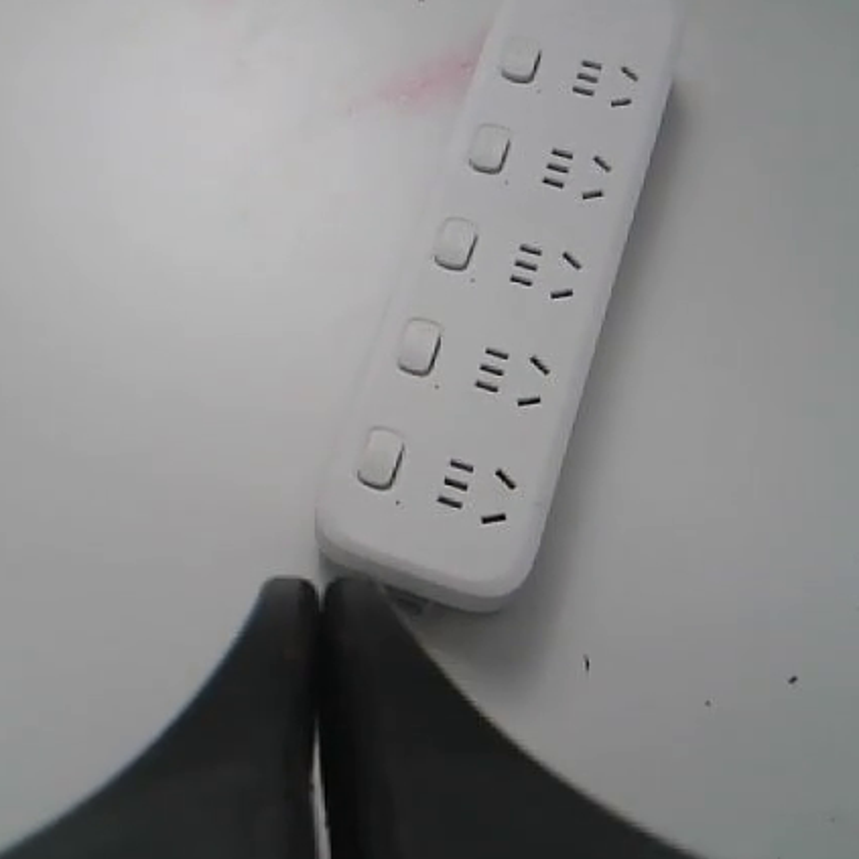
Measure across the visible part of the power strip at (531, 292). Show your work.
Physical span ≈ 6.8 cm
Edge pixels: (408, 254), (602, 314)
Span in the image = √((602 − 408)² + (314 − 254)²) = 203 px
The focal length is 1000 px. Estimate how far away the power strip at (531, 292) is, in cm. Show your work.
Distance from the camera = focal length × physical span ÷ span in the image = 1000 × 6.8 ÷ 203 = 33.5 cm
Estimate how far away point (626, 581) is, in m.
0.33
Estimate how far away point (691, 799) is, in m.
0.31
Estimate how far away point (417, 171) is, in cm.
39.5
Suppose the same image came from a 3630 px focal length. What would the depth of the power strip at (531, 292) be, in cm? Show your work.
Distance from the camera = focal length × physical span ÷ span in the image = 3630 × 6.8 ÷ 203 = 121.6 cm
